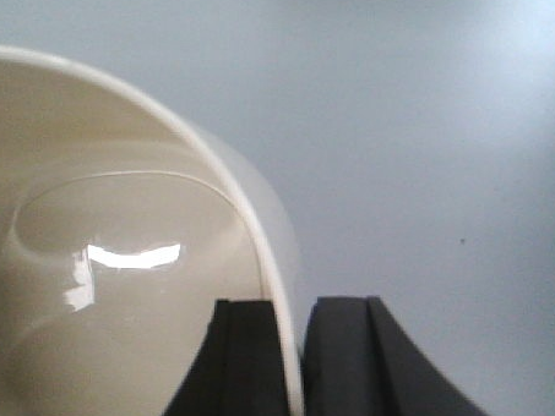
The 3D distance between the spot at pixel x=266, y=121 and the spot at pixel x=315, y=42 comes to 0.3 metres.
The distance from the spot at pixel x=515, y=164 to the spot at pixel x=275, y=42 is 0.7 metres.
In camera coordinates, the spot at pixel x=275, y=42 has a depth of 1.7 metres.
Checking the spot at pixel x=222, y=127 against the spot at pixel x=6, y=159, the one with less depth is the spot at pixel x=6, y=159.
The spot at pixel x=266, y=121 is at a depth of 1.5 metres.
From the lens, the spot at pixel x=515, y=164 is about 1.3 metres away.
From the camera's viewpoint, the farther of the spot at pixel x=315, y=42 and the spot at pixel x=369, y=198 is the spot at pixel x=315, y=42.
The real-world distance between the spot at pixel x=222, y=127 and the spot at pixel x=6, y=159 is approximately 1.3 metres.
